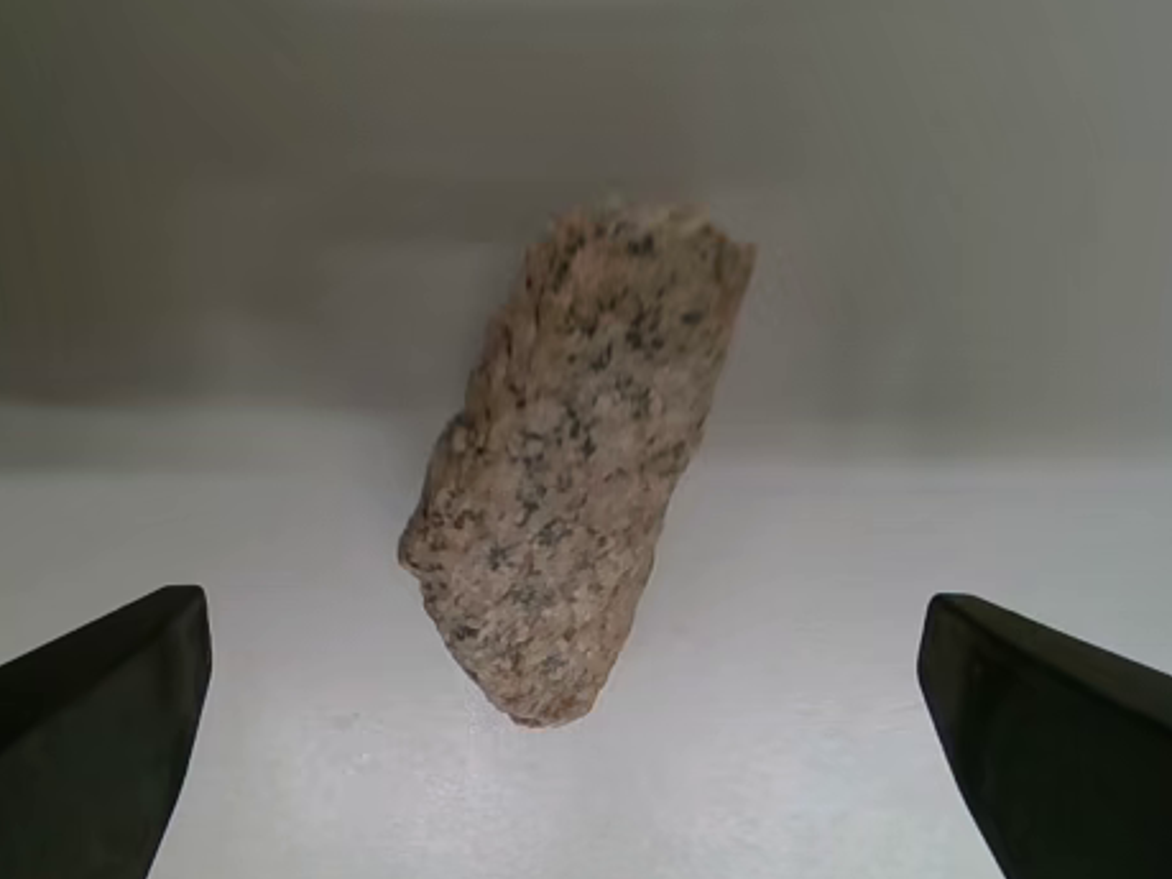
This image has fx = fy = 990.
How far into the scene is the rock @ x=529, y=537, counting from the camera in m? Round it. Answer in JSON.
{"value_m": 0.11}
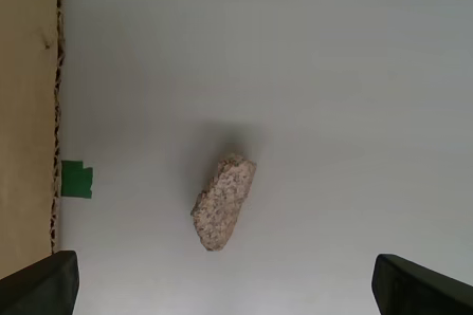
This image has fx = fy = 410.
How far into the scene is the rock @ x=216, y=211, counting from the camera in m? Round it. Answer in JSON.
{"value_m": 0.26}
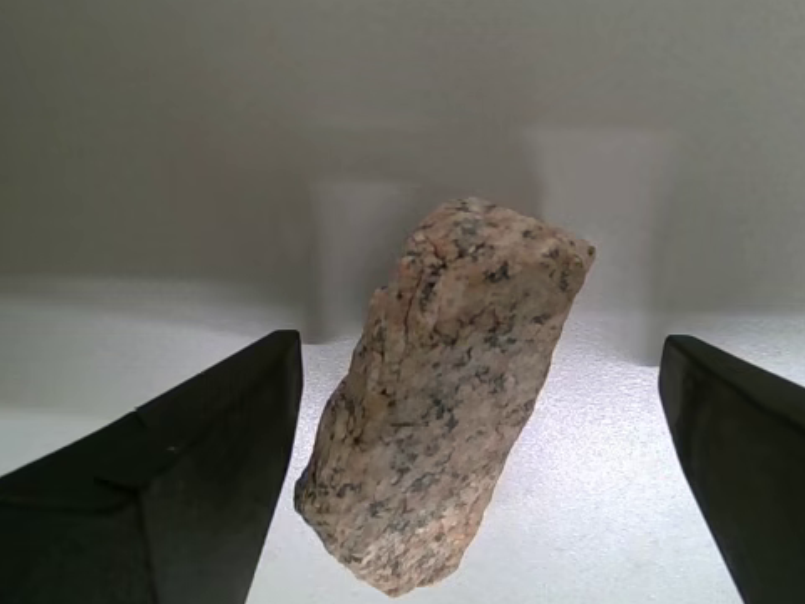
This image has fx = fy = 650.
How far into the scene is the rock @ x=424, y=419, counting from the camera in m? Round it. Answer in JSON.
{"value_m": 0.08}
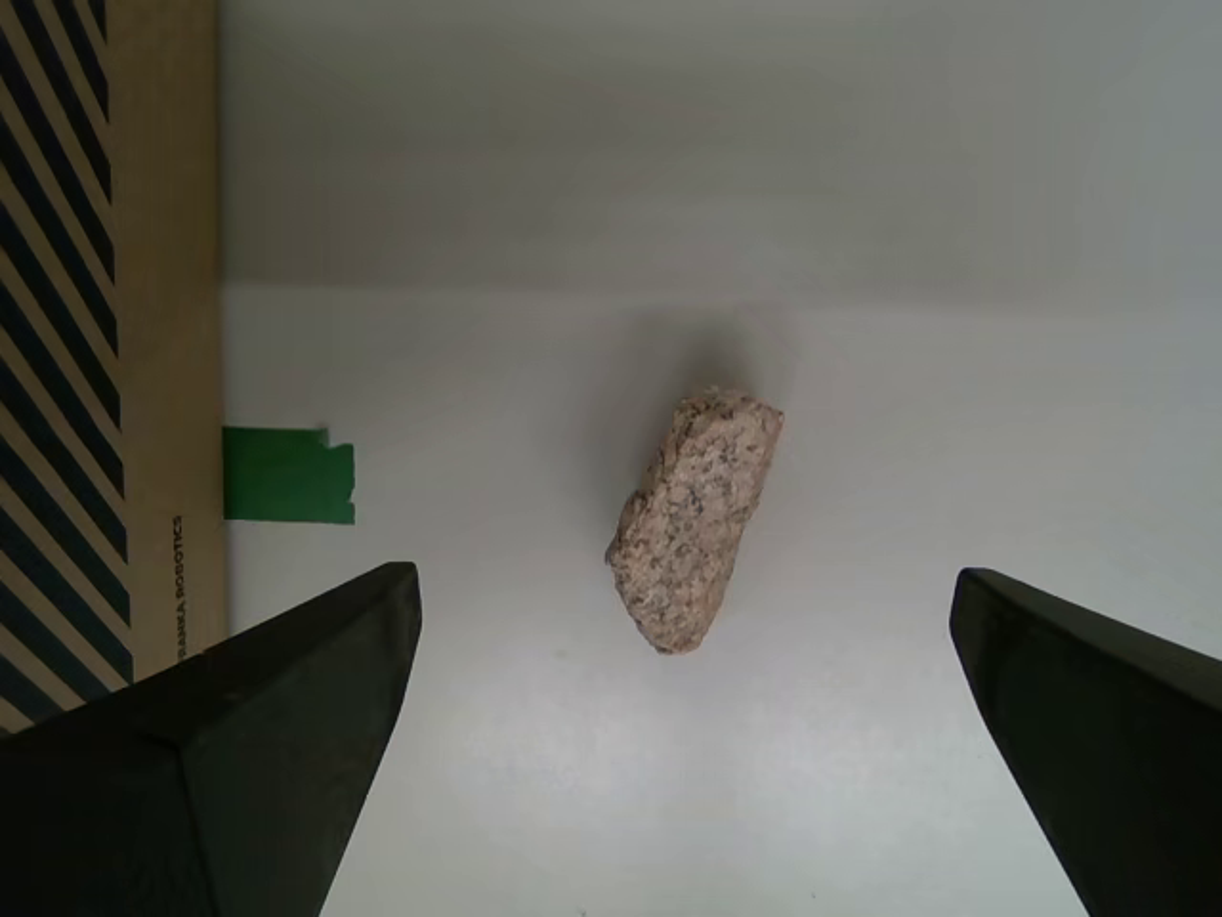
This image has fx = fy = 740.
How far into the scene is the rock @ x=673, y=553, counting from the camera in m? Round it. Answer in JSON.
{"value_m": 0.17}
